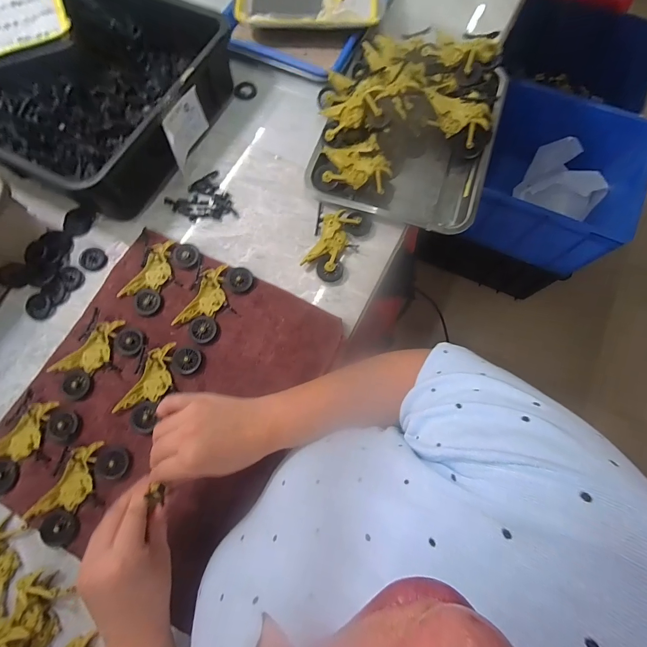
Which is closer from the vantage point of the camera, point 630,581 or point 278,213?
point 630,581

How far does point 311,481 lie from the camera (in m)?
0.295

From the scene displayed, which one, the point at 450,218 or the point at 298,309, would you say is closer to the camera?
the point at 298,309

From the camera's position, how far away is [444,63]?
0.547 metres

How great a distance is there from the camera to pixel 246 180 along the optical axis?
548 mm

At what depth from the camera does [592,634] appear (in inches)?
5.55

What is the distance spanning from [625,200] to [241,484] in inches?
49.65

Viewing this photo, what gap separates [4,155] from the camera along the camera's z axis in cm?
44.5

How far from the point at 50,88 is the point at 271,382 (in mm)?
600

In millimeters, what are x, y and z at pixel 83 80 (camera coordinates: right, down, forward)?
(-393, -397, 556)

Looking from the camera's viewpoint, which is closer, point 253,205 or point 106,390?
point 106,390

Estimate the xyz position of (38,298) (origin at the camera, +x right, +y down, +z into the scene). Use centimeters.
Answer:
(-41.0, -3.6, 49.0)

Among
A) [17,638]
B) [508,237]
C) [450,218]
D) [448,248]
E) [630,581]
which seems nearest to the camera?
[630,581]

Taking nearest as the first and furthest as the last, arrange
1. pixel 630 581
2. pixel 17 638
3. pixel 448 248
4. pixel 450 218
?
pixel 630 581 < pixel 17 638 < pixel 450 218 < pixel 448 248

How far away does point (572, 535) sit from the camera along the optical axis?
0.161 metres

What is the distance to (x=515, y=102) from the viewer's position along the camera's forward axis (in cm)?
113.8

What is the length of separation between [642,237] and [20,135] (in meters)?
2.064

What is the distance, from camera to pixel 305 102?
0.608 m

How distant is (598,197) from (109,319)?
4.550 feet

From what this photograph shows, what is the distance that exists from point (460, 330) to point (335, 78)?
1.088 meters

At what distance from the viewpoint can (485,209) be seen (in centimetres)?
101.5

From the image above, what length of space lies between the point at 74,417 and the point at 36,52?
577 mm

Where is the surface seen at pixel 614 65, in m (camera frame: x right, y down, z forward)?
(0.973, -0.862, 1.138)
